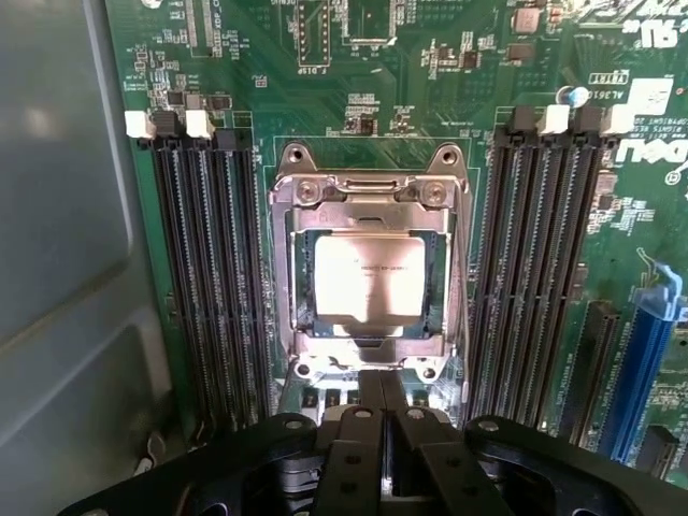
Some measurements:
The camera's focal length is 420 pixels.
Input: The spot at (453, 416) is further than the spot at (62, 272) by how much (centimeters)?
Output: 6.8 centimetres
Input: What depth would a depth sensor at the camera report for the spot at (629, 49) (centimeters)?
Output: 13.7 centimetres
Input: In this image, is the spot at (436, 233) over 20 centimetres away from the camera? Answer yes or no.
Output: no
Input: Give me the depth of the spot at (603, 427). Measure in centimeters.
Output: 19.4 centimetres
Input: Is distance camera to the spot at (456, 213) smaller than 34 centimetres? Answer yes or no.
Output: yes
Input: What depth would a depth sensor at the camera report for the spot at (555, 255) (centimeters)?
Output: 16.1 centimetres
